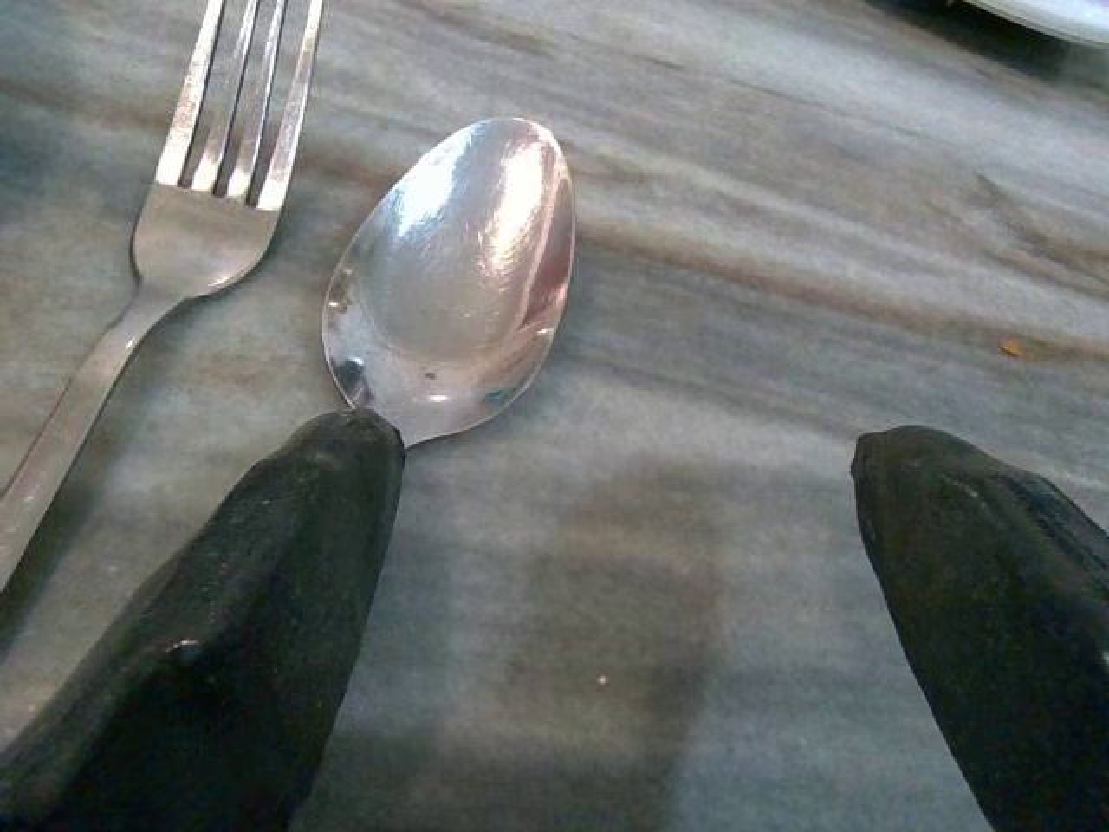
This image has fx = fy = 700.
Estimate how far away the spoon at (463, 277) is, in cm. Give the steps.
Actual size ≈ 4.0 cm
Edge pixels: (372, 211), (552, 342)
Size in pixels = √((552 − 372)² + (342 − 211)²) = 223 px
Depth = focal length × actual size / size in pixels = 700 × 4.0 / 223 = 12.6 cm
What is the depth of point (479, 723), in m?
0.093
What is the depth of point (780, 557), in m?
0.120
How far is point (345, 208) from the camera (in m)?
0.134
